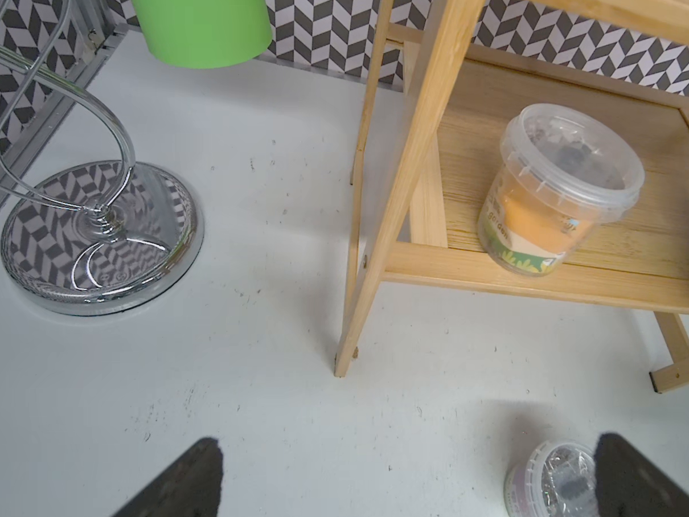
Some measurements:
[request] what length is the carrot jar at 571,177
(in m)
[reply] 0.088 m
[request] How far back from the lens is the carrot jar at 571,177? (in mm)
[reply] 167 mm
